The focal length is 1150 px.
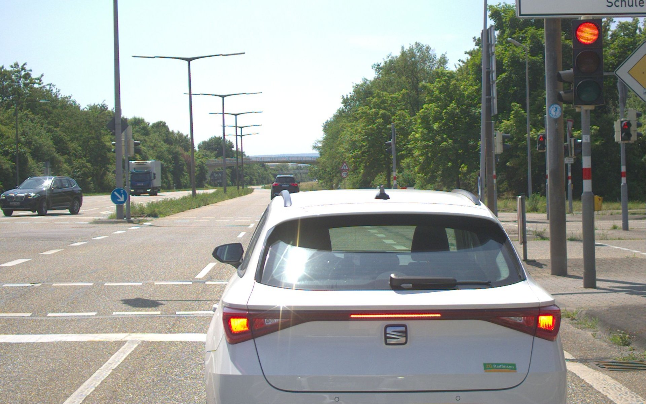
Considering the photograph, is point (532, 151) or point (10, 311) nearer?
point (10, 311)

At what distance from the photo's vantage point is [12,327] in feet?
38.8

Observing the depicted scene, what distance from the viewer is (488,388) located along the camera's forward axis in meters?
4.75

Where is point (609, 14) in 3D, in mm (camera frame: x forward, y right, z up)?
(16868, 4221, 2661)

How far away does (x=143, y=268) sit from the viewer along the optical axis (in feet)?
62.8

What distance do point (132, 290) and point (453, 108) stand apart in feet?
168

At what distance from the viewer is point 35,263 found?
2038cm

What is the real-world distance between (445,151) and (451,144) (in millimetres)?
2018

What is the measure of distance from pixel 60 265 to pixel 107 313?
7.43m

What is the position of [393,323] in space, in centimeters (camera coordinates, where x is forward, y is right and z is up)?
(476, 30, -51)

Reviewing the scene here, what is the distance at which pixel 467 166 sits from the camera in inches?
2530

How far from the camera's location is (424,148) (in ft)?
238

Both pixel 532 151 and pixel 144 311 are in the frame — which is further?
pixel 532 151

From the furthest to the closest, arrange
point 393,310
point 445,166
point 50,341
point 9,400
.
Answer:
point 445,166, point 50,341, point 9,400, point 393,310

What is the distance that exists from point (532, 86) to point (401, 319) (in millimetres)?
57912

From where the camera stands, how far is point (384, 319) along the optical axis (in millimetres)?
4772

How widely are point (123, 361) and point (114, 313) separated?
3444mm

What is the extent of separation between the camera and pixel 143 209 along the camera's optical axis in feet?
149

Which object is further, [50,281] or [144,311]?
[50,281]

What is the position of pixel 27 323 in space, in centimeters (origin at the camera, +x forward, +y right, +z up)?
(1205, -307, -130)

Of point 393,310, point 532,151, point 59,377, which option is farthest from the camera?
point 532,151

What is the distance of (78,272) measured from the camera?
1861 centimetres

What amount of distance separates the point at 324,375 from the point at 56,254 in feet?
61.9
